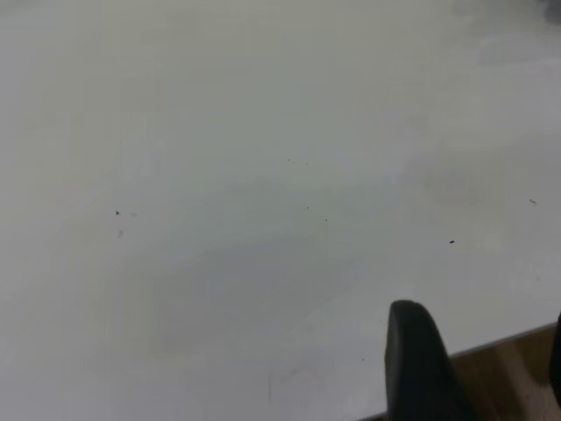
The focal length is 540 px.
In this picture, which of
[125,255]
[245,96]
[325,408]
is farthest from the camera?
[245,96]

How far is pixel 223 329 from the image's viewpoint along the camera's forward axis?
0.431 meters

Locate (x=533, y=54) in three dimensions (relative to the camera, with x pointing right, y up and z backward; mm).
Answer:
(249, 164, -547)

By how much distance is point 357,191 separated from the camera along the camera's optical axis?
48.4 cm

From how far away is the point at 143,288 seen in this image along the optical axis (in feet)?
1.477

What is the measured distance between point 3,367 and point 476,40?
1.745 ft

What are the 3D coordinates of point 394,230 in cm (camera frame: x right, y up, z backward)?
(9.4, -1.2, -46.4)

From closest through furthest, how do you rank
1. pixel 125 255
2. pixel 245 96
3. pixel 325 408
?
pixel 325 408, pixel 125 255, pixel 245 96

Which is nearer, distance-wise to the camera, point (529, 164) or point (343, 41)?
point (529, 164)

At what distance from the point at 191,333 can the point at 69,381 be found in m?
0.098

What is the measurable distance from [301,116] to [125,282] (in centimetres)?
22.7

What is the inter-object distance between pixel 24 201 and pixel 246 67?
252mm

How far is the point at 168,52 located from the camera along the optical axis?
57.4cm

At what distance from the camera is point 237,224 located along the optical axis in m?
0.474

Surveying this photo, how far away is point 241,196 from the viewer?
0.487m

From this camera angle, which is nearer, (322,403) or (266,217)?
(322,403)

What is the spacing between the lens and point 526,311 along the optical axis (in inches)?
16.81

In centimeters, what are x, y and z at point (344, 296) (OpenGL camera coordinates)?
(4.7, -6.5, -43.9)

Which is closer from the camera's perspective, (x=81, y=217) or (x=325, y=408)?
(x=325, y=408)

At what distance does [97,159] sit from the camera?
0.513 metres

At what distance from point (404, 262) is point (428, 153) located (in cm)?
11.4

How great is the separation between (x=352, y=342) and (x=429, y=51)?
315 mm

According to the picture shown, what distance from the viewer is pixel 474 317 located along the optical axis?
1.400ft
